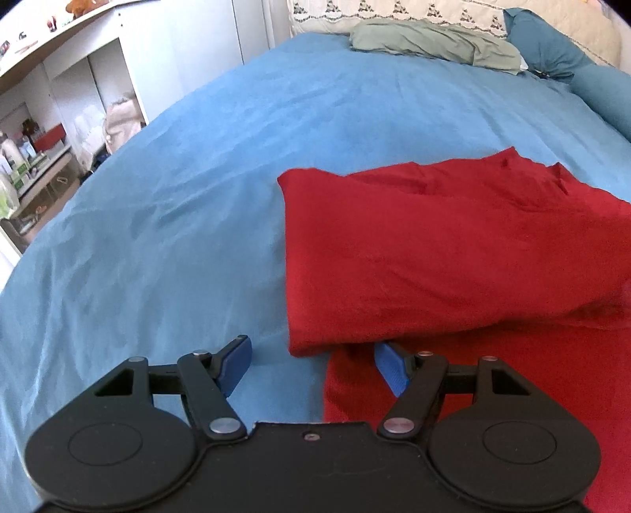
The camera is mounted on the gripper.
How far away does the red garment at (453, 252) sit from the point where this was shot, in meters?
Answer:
0.166m
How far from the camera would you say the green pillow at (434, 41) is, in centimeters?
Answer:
69.9cm
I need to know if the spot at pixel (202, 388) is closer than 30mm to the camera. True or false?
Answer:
False
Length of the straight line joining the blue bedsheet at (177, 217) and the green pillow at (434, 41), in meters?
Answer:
1.017m
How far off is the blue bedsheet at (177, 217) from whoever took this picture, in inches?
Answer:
8.8in
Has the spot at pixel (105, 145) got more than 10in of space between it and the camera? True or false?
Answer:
True
